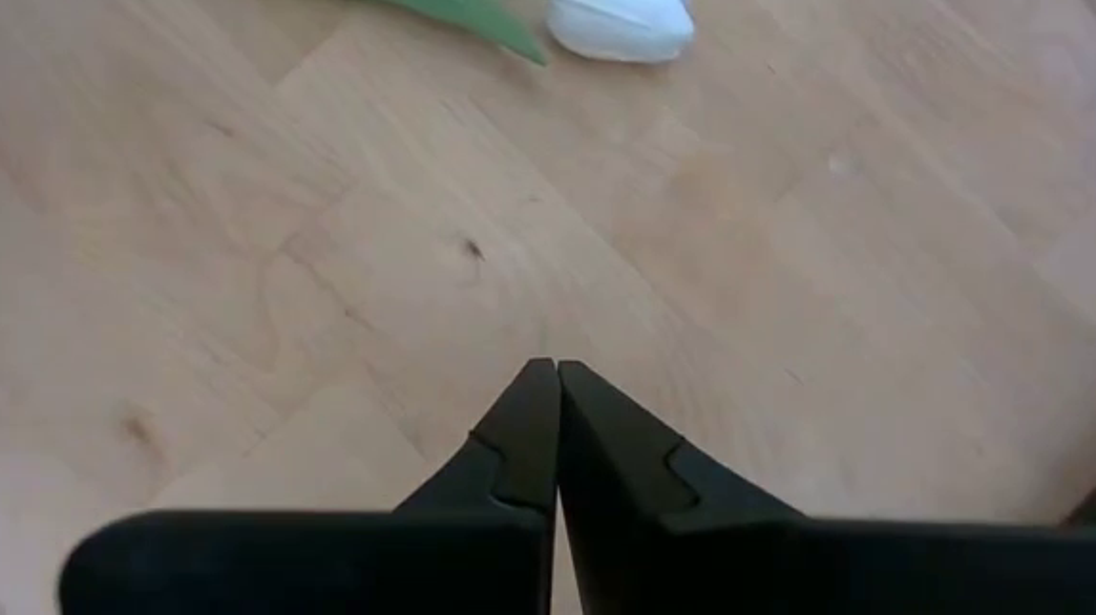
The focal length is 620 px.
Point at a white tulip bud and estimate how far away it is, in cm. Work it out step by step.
Position in the image: (623, 4)
Opposite edges: (548, 1), (690, 1)
Size in the image = 690 − 548 = 142 px
Physical size ≈ 4.4 cm
Distance from the camera = focal length × physical size ÷ size in the image = 620 × 4.4 ÷ 142 = 19.2 cm
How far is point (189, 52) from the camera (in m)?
0.220
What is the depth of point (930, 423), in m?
0.196
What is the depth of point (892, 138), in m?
0.205
